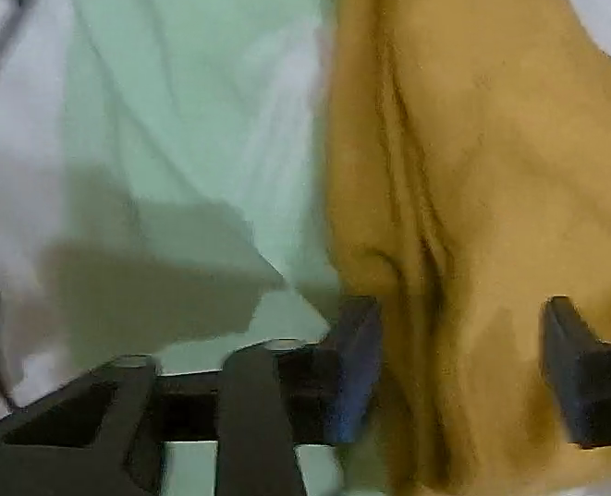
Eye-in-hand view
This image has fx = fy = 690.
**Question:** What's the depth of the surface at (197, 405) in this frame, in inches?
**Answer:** Depth: 3.8 inches.

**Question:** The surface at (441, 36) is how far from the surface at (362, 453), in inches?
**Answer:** 5.1 inches

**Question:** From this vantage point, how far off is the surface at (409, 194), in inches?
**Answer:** Depth: 7.6 inches.

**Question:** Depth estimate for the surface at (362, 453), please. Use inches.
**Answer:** 6.8 inches, roughly.

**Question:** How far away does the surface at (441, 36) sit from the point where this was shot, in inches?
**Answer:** About 8.2 inches from the camera.

